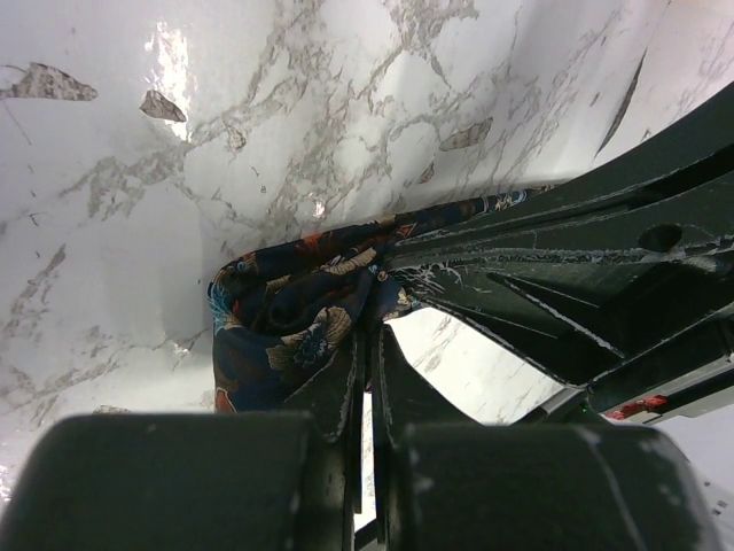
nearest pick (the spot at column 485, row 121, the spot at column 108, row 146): The spot at column 108, row 146
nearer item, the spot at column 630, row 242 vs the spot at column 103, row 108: The spot at column 103, row 108
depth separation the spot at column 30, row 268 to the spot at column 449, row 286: 49 mm
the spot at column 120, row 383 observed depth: 128 mm
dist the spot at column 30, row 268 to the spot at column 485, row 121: 146 mm
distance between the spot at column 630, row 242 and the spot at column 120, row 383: 144 mm
